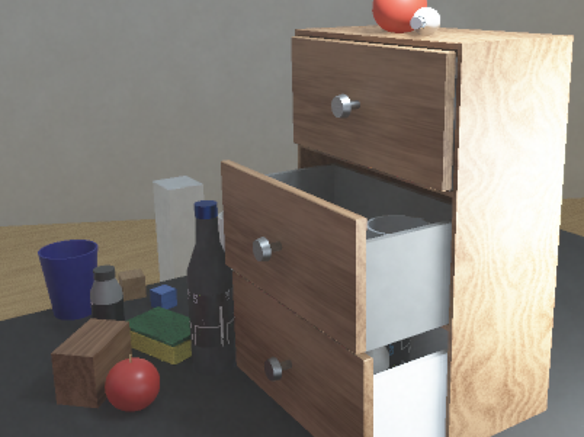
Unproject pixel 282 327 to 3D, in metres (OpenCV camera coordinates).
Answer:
(-0.010, 0.127, 0.871)

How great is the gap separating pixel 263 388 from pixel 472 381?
27.4 cm

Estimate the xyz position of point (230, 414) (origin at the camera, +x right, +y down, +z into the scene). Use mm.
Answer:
(-74, 238, 914)

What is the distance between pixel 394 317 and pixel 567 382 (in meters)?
0.352

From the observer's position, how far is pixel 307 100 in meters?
0.918

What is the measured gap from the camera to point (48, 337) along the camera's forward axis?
112.7 cm

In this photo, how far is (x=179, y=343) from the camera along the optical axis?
1.030 metres

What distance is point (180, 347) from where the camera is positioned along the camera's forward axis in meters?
1.033

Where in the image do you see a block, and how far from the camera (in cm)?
(132,283), 124.2 cm

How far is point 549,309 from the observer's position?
851 mm

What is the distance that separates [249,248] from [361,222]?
24.0 centimetres

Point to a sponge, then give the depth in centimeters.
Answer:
(161,334), 104.8 centimeters

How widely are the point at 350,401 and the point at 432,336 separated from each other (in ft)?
0.571

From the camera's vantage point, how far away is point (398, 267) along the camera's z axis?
725mm

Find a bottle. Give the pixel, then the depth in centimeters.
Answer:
[209, 296], 97.0 centimeters

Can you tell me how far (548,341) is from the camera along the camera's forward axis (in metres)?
0.864

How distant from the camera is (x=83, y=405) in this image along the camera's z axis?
942 mm
